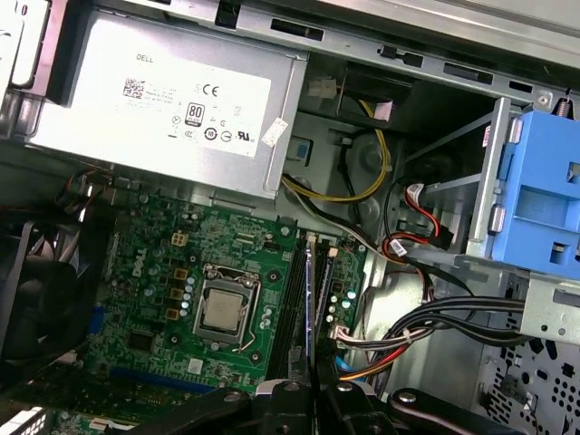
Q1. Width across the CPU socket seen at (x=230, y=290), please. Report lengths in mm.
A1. About 49 mm.

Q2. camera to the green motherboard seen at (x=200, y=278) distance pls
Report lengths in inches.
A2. It's 12.8 in away.

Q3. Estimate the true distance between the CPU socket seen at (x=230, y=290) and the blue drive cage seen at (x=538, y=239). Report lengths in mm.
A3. I'd say 234 mm.

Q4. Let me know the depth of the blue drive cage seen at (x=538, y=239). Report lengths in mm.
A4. Close to 182 mm.

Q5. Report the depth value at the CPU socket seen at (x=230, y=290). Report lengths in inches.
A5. Looks like 12.7 in.

